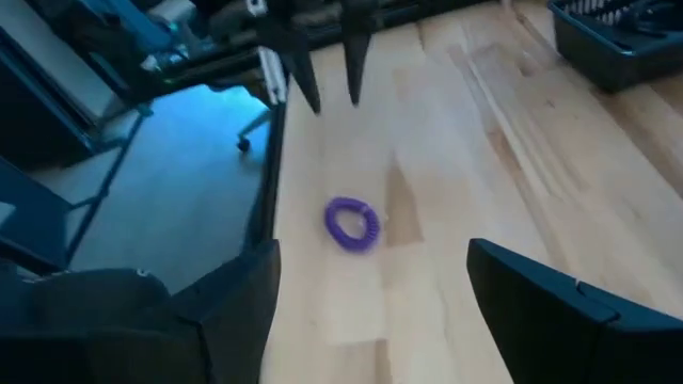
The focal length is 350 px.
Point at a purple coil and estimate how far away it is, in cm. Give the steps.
Position in the image: (354, 244)
Opposite edges: (335, 240), (369, 206)
Span in pixels = √((369 − 335)² + (240 − 206)²) = 48 px
Actual span ≈ 4.2 cm
Depth = focal length × actual span / span in pixels = 350 × 4.2 / 48 = 30.6 cm
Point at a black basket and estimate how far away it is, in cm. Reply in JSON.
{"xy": [620, 57], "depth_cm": 27.7}
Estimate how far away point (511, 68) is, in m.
0.377
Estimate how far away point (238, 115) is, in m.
1.956
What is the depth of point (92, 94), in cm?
231.9
